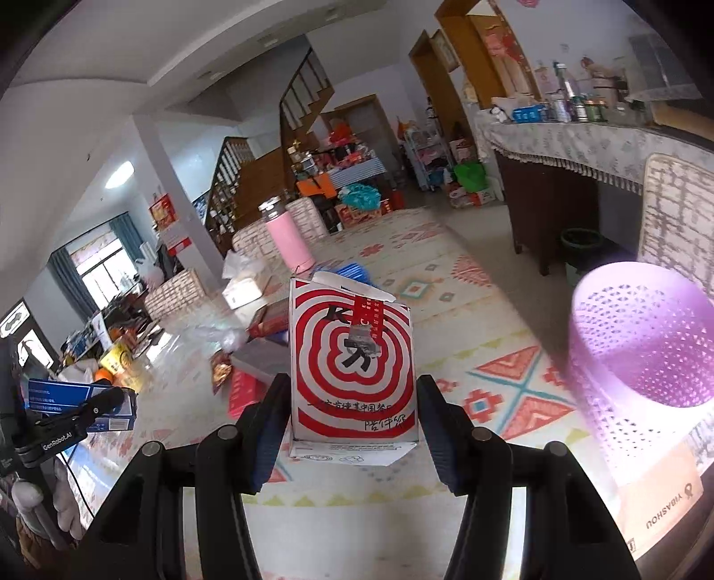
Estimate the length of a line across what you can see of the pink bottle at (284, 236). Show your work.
Real span ≈ 6.1 cm
Opposite edges: (274, 242), (298, 229)
Span in pixels = √((298 − 274)² + (242 − 229)²) = 27 px
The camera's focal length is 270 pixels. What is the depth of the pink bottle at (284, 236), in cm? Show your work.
Distance = focal length × real span / span in pixels = 270 × 6.1 / 27 = 61.0 cm
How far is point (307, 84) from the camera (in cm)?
370.0
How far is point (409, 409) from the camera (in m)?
0.108
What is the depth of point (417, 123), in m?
3.292
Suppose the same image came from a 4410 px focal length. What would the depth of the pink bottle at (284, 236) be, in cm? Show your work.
Distance = focal length × real span / span in pixels = 4410 × 6.1 / 27 = 996.3 cm
